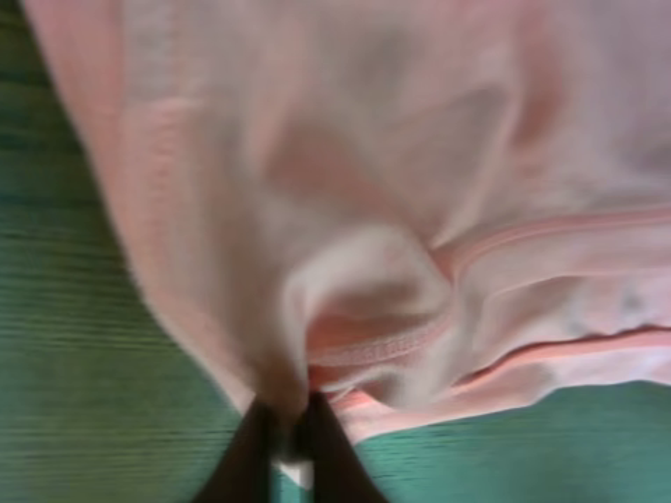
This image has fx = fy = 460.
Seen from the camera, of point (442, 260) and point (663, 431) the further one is point (663, 431).
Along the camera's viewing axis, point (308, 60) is 0.084 metres out.
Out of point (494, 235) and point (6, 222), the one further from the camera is point (494, 235).
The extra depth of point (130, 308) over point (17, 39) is 0.026 metres.
